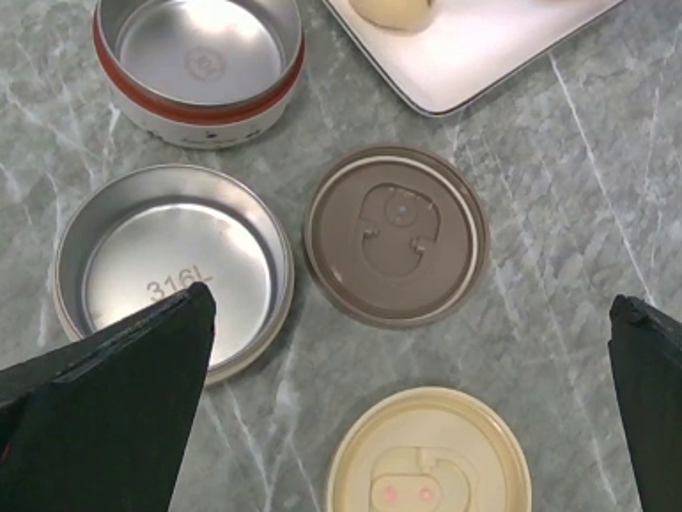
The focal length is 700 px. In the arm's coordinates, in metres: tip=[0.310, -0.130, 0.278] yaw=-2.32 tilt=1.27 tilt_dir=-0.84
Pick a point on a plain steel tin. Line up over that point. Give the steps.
Plain steel tin: at (165, 229)
Spot straight below the gripper: (291, 425)
Gap right in the picture: about -0.081 m
Gap up in the picture: about 0.101 m
Picture right, in the arm's axes = (cos(yaw), sin(yaw)) = (cos(-2.32), sin(-2.32)) = (-0.681, -0.732)
Picture up, in the arm's axes = (-sin(yaw), cos(yaw)) = (0.732, -0.681)
Move = gap right * picture right + gap up * picture up = -0.081 * (-0.681, -0.732) + 0.101 * (0.732, -0.681) = (0.129, -0.009) m
Goal = tip + move = (0.310, -0.130) + (0.129, -0.009) = (0.439, -0.139) m
Distance to move = sqrt(0.129^2 + (-0.009)^2) = 0.129 m
Already lined up (within 0.02 m)? 0.129 >= 0.02, so no
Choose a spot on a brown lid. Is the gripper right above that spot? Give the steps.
Brown lid: at (397, 238)
Spot straight below the gripper: (291, 425)
Gap right in the picture: about 0.055 m
Gap up in the picture: about 0.115 m
Picture right, in the arm's axes = (cos(yaw), sin(yaw)) = (cos(-2.32), sin(-2.32)) = (-0.681, -0.732)
Picture up, in the arm's axes = (-sin(yaw), cos(yaw)) = (0.732, -0.681)
Move = gap right * picture right + gap up * picture up = 0.055 * (-0.681, -0.732) + 0.115 * (0.732, -0.681) = (0.047, -0.119) m
Goal = tip + move = (0.310, -0.130) + (0.047, -0.119) = (0.357, -0.249) m
Distance to move = sqrt(0.047^2 + (-0.119)^2) = 0.128 m
Lined up (within 0.02 m)? 0.128 >= 0.02, so no
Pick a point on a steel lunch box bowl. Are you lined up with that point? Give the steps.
Steel lunch box bowl: at (197, 25)
Spot straight below the gripper: (291, 425)
Gap right in the picture: about -0.082 m
Gap up in the picture: about 0.236 m
Picture right, in the arm's axes = (cos(yaw), sin(yaw)) = (cos(-2.32), sin(-2.32)) = (-0.681, -0.732)
Picture up, in the arm's axes = (-sin(yaw), cos(yaw)) = (0.732, -0.681)
Move = gap right * picture right + gap up * picture up = -0.082 * (-0.681, -0.732) + 0.236 * (0.732, -0.681) = (0.229, -0.101) m
Goal = tip + move = (0.310, -0.130) + (0.229, -0.101) = (0.539, -0.231) m
Distance to move = sqrt(0.229^2 + (-0.101)^2) = 0.250 m
Lined up (within 0.02 m)? 0.250 >= 0.02, so no
